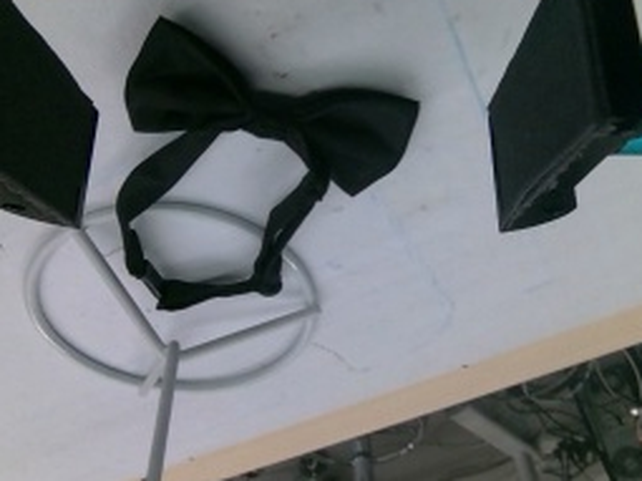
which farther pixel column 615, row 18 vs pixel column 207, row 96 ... pixel column 207, row 96
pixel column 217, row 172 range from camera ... 22.3 cm
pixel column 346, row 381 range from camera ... 32.9 cm
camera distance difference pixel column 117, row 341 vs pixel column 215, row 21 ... 11.2 cm
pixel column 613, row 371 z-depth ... 145.2 cm
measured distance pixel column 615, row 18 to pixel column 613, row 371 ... 162.5 cm
